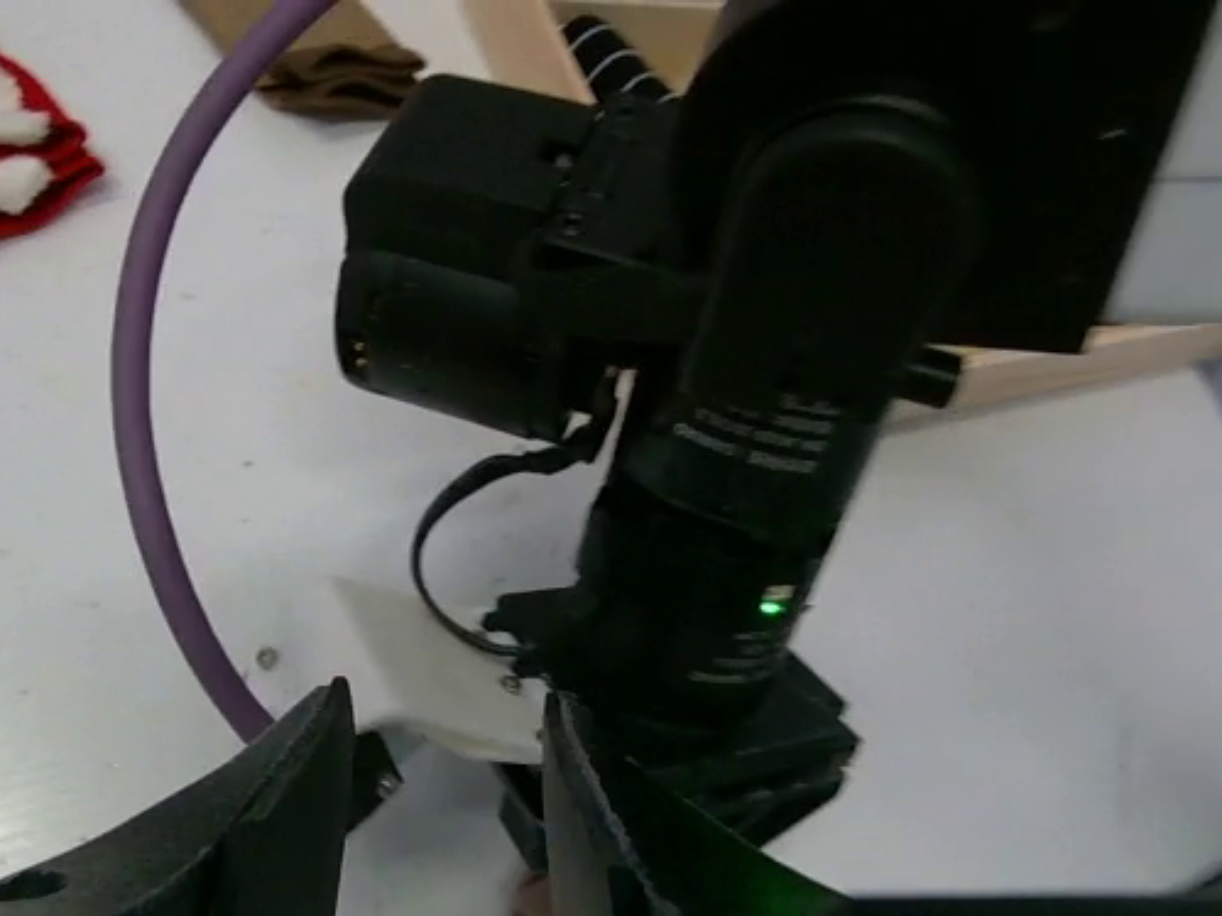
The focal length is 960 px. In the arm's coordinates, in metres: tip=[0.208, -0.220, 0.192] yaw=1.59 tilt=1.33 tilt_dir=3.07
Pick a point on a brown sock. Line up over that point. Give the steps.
Brown sock: at (344, 72)
Going straight down, the gripper lands at: (256, 869)
Gap right in the picture ≈ -0.006 m (measured in the arm's xy plane; from this camera angle, the point appears right of the landing spot)
Gap up in the picture ≈ 0.328 m
Picture right, in the arm's axes = (cos(yaw), sin(yaw)) = (cos(1.59), sin(1.59)) = (-0.019, 1.000)
Picture up, in the arm's axes = (-sin(yaw), cos(yaw)) = (-1.000, -0.019)
Move = gap right × picture right + gap up × picture up = -0.006 × (-0.019, 1.000) + 0.328 × (-1.000, -0.019) = (-0.328, -0.012) m
Target = tip + move = (0.208, -0.220) + (-0.328, -0.012) = (-0.120, -0.232) m
Distance to move = √((-0.328)² + (-0.012)²) = 0.328 m
Already lined up (within 0.02 m)? 0.328 ≥ 0.02, so no
